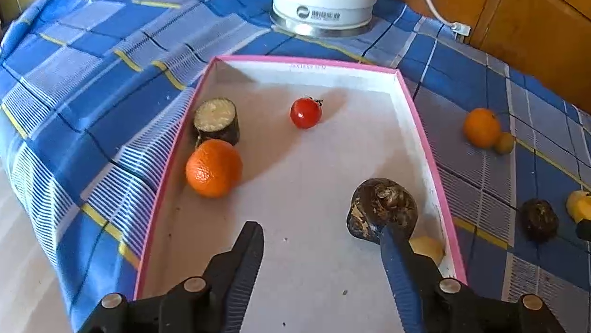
Q: In an unmirrored copy of the camera image, which side of the small pale fruit at [426, 246] would the cherry tomato at [305, 111] appear on: left or right?
A: left
Q: With x increasing to the right across the image, is the x-coordinate of the cherry tomato at [305, 111] greater than that of the small pale fruit at [426, 246]?
A: no
